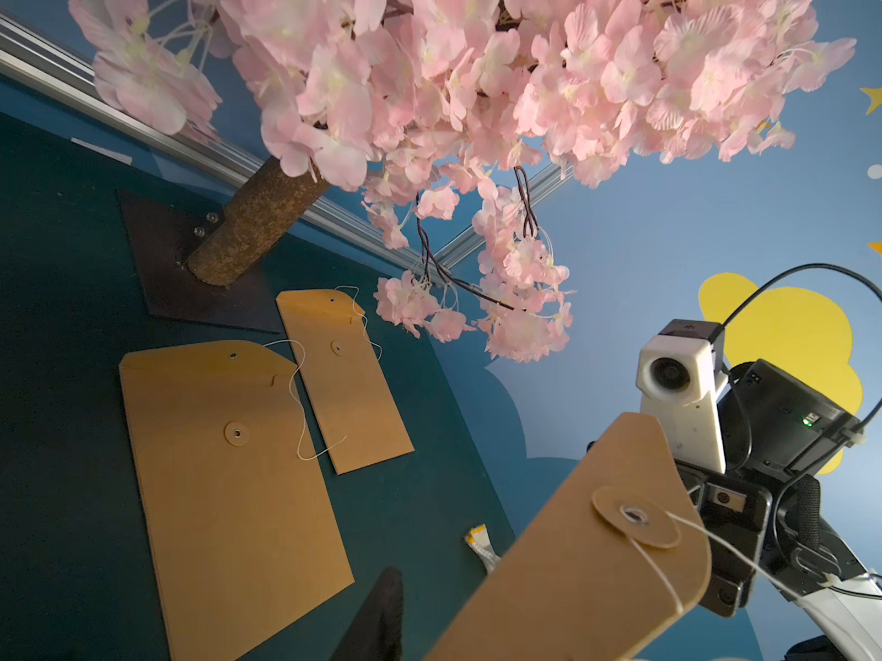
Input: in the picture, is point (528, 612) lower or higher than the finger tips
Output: lower
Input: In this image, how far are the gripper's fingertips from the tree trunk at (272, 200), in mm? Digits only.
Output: 364
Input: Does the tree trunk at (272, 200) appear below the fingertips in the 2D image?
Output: no
